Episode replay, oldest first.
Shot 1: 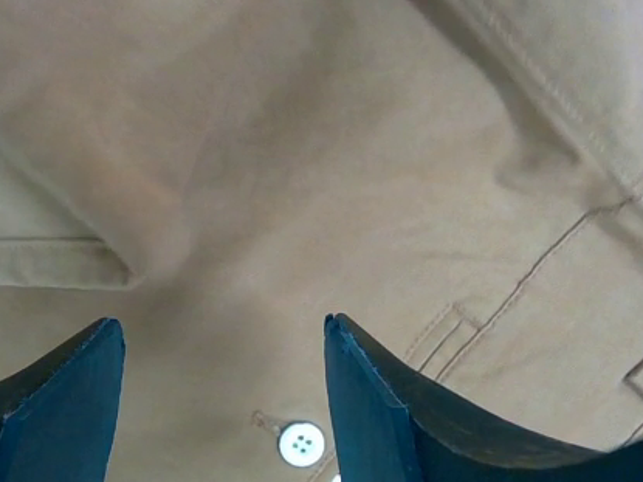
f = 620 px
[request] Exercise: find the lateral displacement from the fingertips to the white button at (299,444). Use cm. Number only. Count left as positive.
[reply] -2.4
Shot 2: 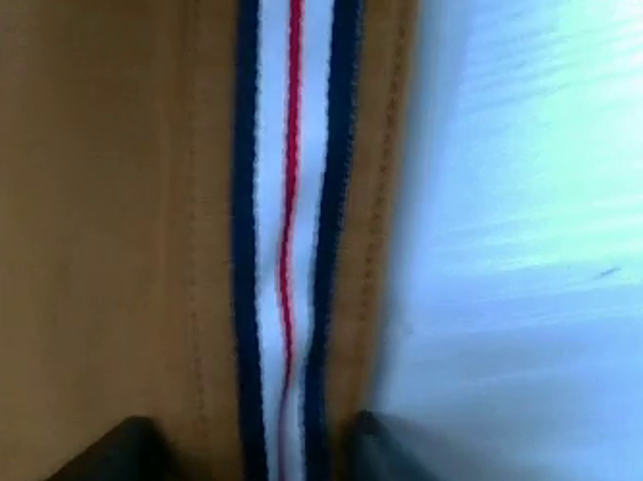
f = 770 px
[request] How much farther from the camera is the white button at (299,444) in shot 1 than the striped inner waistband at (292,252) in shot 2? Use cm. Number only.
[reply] 7.2
